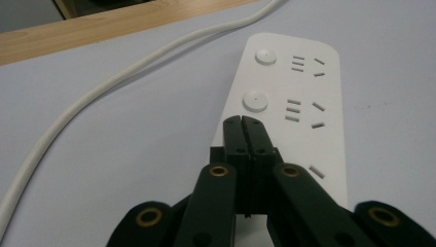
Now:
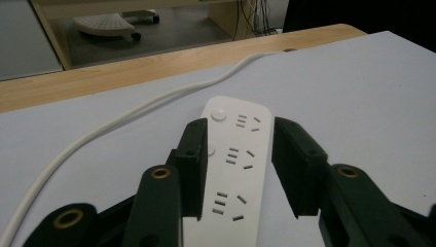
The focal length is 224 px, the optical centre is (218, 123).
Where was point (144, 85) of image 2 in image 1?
[160, 30]
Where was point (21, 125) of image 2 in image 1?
[13, 82]
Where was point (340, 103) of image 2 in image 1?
[420, 42]
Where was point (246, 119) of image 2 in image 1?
[304, 62]
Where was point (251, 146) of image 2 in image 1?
[317, 97]
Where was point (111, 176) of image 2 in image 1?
[128, 142]
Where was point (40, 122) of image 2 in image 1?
[36, 78]
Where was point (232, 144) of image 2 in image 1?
[291, 95]
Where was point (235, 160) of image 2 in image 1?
[299, 115]
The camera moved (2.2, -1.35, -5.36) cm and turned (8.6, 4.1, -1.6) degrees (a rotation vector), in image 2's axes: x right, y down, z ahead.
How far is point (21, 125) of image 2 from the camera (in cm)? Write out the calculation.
In image 1: (13, 82)
Lens distortion: small
Without the rotation = (13, 82) rotated by (-8.6, -4.1, 1.6) degrees = (-13, 108)
Shift in x = -13 - 21 = -34 px
Pixels from centre = -13 - 218 = -231 px
Depth = (focal length * move right - pixels from centre * move ahead) / shift = (224 * 2.2 - (-231) * (-5.36)) / (-34) = (492.8 - 1238.16) / (-34) = -745.36 / (-34) = 21.9 cm
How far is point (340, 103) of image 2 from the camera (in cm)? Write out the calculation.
In image 1: (420, 42)
Lens distortion: small
Without the rotation = (420, 42) rotated by (-8.6, -4.1, 1.6) degrees = (387, 87)
Shift in x = 387 - 340 = 47 px
Pixels from centre = 387 - 218 = 169 px
Depth = (focal length * move right - pixels from centre * move ahead) / shift = (224 * 2.2 - 169 * (-5.36)) / 47 = (492.8 - (-905.84)) / 47 = 1398.64 / 47 = 29.8 cm
